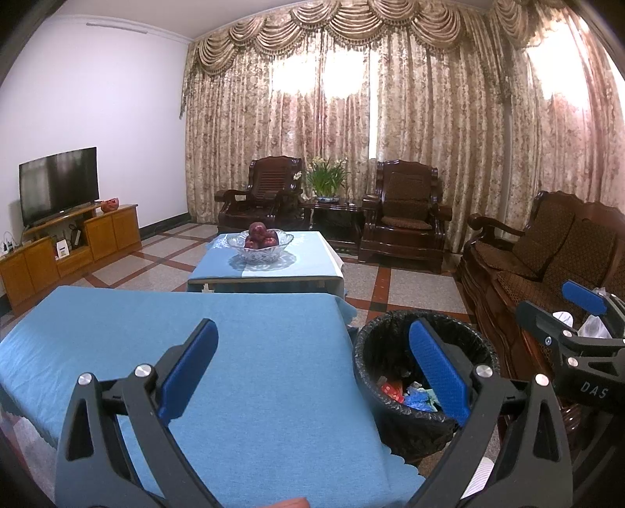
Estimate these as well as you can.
Of the point at (308, 399) and the point at (450, 292), the more distant from the viewpoint is the point at (450, 292).
The distance between the lens and the point at (227, 210) is 262 cm.
Seen from the camera, the point at (312, 269) lies at a depth of 90 cm.
Looking through the camera, the point at (209, 397) is about 36 cm away.
From where the picture was taken, the point at (346, 140) is about 264 cm away.
From the point at (209, 397) to the point at (346, 140) it is 288 cm.
The point at (451, 171) is at a depth of 236 cm.
